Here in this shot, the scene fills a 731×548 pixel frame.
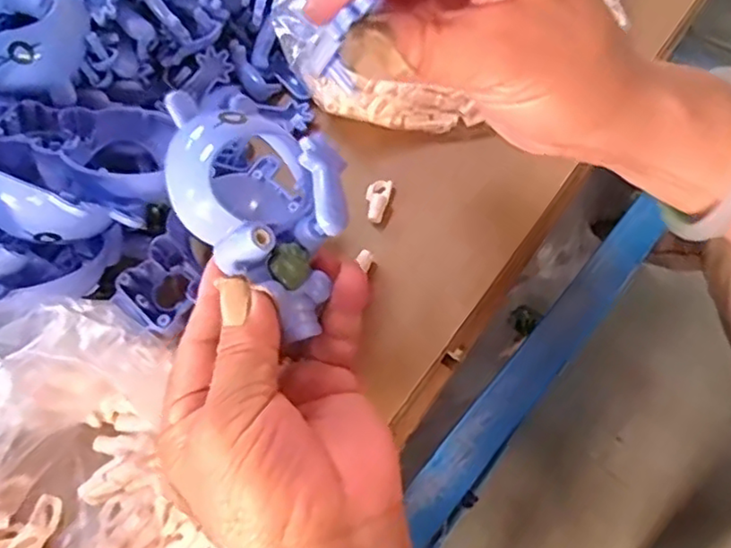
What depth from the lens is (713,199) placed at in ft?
0.82

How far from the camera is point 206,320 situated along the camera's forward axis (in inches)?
9.39

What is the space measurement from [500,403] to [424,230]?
0.09 meters

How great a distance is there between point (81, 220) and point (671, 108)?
0.757 feet

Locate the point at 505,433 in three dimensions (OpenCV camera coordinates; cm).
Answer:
(6.6, 7.5, 29.5)

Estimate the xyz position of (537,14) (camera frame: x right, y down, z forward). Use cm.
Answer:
(5.4, -8.1, 19.6)

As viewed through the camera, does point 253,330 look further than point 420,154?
No

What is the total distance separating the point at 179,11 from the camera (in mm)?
340

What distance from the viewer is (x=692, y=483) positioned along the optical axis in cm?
66.1

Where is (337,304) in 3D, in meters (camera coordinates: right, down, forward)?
(-0.011, 0.012, 0.247)

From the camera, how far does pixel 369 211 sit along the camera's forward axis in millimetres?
316

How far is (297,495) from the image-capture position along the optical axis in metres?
0.19

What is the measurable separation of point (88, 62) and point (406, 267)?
18.4 centimetres

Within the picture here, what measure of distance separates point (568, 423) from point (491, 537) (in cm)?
15.3

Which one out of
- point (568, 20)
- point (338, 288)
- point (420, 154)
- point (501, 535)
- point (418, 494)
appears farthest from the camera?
point (501, 535)

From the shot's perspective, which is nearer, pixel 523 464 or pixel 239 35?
pixel 239 35

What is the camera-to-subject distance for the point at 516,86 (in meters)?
0.20

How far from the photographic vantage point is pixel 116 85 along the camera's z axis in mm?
327

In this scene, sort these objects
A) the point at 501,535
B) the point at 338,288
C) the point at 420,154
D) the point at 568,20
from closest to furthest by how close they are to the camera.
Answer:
the point at 568,20 → the point at 338,288 → the point at 420,154 → the point at 501,535

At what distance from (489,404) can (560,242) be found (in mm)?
138

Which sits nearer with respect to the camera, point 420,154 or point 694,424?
point 420,154

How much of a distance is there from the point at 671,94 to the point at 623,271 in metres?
0.13

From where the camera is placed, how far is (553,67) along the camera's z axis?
19.9 centimetres
